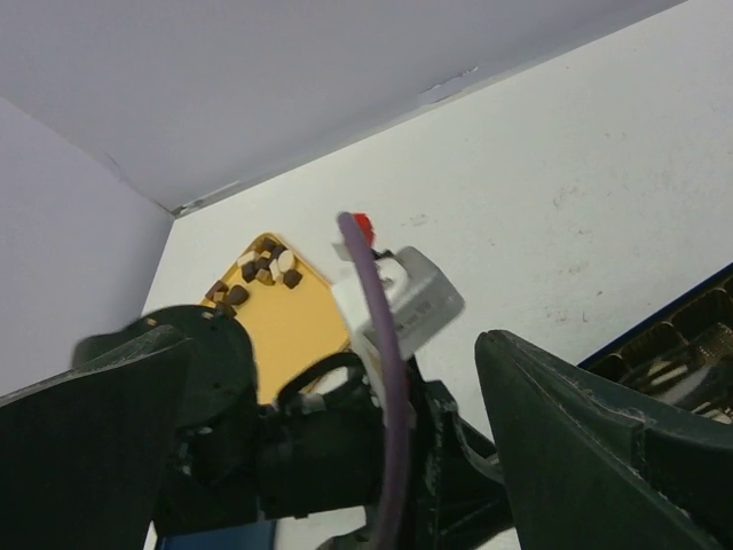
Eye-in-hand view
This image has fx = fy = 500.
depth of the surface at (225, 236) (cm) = 91
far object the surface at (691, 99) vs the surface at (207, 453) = surface at (691, 99)
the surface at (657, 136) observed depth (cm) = 53
